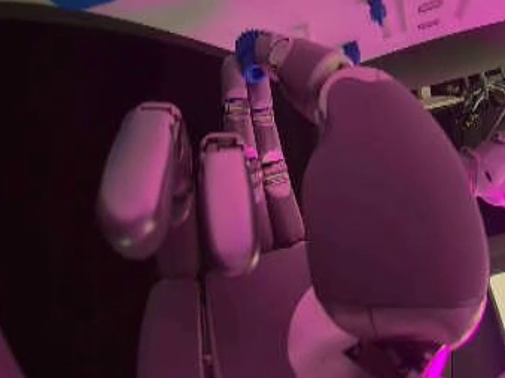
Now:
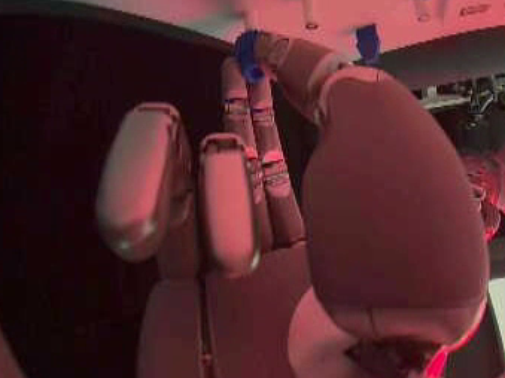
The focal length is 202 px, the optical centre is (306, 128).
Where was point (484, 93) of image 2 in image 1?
[477, 91]
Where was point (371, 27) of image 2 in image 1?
[353, 43]
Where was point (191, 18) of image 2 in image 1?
[227, 44]
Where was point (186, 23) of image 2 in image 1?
[224, 47]
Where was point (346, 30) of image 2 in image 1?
[334, 47]
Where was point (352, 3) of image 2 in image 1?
[336, 30]
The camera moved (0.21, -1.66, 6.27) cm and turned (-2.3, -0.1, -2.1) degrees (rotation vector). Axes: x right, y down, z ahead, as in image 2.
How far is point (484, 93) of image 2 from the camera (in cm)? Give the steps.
In image 1: (477, 91)
Lens distortion: too large to triangulate
Depth by eye: about 104.6 cm
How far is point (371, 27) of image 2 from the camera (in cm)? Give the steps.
In image 1: (353, 43)
Lens distortion: too large to triangulate
Depth by eye: about 15.8 cm
